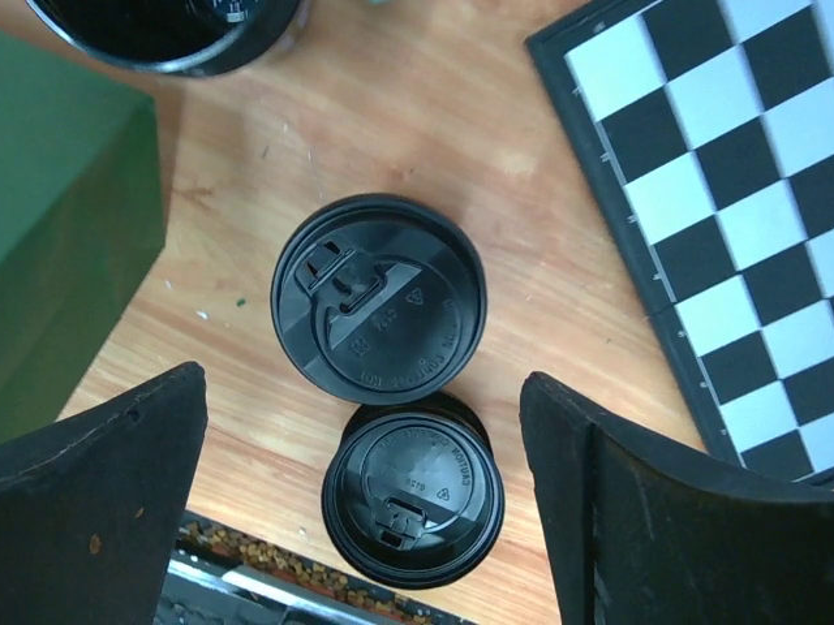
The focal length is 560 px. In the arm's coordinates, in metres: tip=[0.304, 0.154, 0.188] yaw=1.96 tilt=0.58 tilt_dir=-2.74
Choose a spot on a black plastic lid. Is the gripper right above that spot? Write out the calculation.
Black plastic lid: at (379, 279)
Going straight down, the gripper lands at: (373, 298)
Gap right in the image ≈ 0.002 m
Gap up in the image ≈ 0.008 m
Image right, in the arm's axes = (cos(yaw), sin(yaw)) = (cos(1.96), sin(1.96)) = (-0.379, 0.925)
Image up, in the arm's axes = (-sin(yaw), cos(yaw)) = (-0.925, -0.379)
Move = gap right × image right + gap up × image up = 0.002 × (-0.379, 0.925) + 0.008 × (-0.925, -0.379) = (-0.008, -0.001) m
Target = tip + move = (0.304, 0.154) + (-0.008, -0.001) = (0.296, 0.153) m
Distance to move = √((-0.008)² + (-0.001)²) = 0.008 m
Lined up (within 0.02 m)? 0.008 < 0.02, so yes
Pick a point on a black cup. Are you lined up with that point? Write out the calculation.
Black cup: at (138, 42)
Going straight down, the gripper lands at: (373, 298)
Gap right in the image ≈ -0.086 m
Gap up in the image ≈ 0.097 m
Image right, in the arm's axes = (cos(yaw), sin(yaw)) = (cos(1.96), sin(1.96)) = (-0.379, 0.925)
Image up, in the arm's axes = (-sin(yaw), cos(yaw)) = (-0.925, -0.379)
Move = gap right × image right + gap up × image up = -0.086 × (-0.379, 0.925) + 0.097 × (-0.925, -0.379) = (-0.057, -0.116) m
Target = tip + move = (0.304, 0.154) + (-0.057, -0.116) = (0.247, 0.038) m
Distance to move = √((-0.057)² + (-0.116)²) = 0.129 m
Lined up (within 0.02 m)? 0.129 ≥ 0.02, so no
